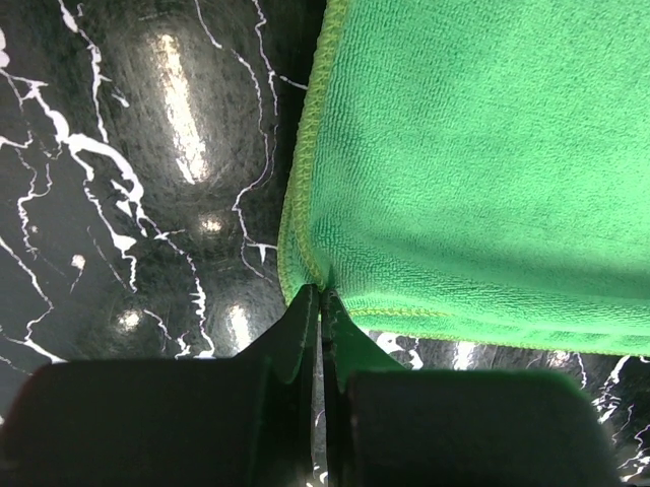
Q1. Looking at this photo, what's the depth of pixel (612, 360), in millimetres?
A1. 216 mm.

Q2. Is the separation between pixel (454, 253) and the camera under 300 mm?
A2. Yes.

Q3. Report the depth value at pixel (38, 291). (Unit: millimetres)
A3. 158 mm.

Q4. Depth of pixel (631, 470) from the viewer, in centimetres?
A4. 29.8 cm.

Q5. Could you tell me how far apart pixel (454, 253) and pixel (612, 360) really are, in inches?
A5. 5.5 in.

